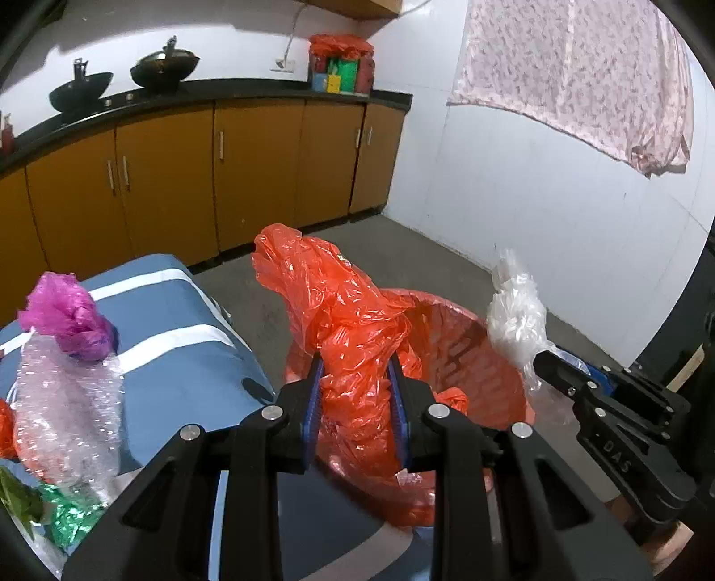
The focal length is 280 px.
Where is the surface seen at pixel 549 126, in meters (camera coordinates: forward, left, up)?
(0.931, -0.957, 0.816)

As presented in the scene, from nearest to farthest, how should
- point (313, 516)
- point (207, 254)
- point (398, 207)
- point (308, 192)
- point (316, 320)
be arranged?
1. point (316, 320)
2. point (313, 516)
3. point (207, 254)
4. point (308, 192)
5. point (398, 207)

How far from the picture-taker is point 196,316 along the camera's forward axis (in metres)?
0.280

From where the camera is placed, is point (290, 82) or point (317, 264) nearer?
point (317, 264)

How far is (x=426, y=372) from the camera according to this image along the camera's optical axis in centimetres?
41.4

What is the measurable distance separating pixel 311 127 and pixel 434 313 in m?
1.093

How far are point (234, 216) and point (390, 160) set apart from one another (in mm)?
1019

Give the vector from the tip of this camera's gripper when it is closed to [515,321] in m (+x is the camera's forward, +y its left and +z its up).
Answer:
(0.038, -0.111, 0.013)

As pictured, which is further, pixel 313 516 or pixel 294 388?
pixel 313 516

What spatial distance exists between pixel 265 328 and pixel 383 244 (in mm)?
853

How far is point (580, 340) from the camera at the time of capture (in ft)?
3.670

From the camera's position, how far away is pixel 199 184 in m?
0.872

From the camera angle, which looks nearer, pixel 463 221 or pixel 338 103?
pixel 338 103

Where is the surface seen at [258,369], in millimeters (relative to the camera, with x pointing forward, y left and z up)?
(280, 108, -87)

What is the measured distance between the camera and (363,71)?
53.22 inches

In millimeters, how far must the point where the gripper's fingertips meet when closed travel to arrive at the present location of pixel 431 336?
283

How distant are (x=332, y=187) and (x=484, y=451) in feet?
4.794

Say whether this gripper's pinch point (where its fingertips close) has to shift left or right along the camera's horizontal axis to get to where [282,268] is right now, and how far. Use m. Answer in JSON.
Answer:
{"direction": "left", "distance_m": 0.037}

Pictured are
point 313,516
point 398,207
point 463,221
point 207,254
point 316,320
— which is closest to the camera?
point 316,320

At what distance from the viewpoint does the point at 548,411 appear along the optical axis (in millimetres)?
137

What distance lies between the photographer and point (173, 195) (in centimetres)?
81.0

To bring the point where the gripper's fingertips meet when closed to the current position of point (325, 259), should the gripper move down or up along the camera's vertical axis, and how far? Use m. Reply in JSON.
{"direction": "up", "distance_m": 0.050}

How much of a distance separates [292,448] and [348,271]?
0.087 m

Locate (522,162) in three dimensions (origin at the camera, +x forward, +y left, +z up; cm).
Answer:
(111.4, -84.8, 65.9)

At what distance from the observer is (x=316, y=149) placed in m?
1.174

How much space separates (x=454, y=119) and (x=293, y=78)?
1018mm

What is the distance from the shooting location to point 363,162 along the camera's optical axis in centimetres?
142.8
